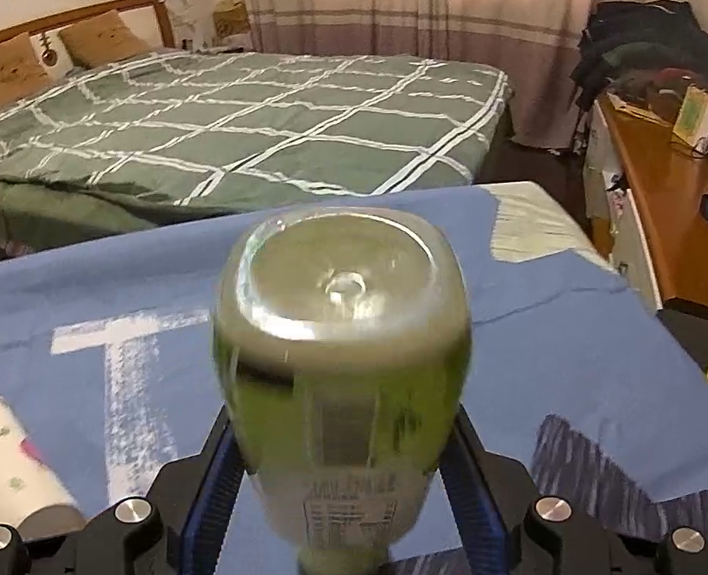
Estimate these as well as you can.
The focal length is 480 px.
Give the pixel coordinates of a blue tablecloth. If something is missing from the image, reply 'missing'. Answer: (573, 366)
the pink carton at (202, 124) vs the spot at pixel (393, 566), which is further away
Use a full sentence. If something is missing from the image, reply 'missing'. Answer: missing
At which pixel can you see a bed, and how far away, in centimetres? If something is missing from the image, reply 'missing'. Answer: (223, 132), 123.3 cm
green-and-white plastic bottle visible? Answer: yes
